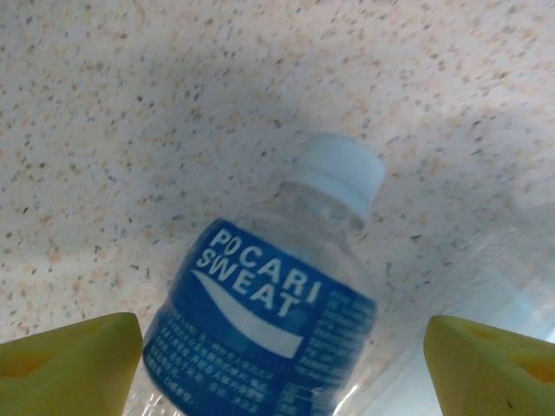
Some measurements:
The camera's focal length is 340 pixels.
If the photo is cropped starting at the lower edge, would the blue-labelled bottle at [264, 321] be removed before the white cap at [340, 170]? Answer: Yes
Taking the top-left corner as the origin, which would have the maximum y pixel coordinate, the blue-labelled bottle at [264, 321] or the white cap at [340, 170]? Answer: The blue-labelled bottle
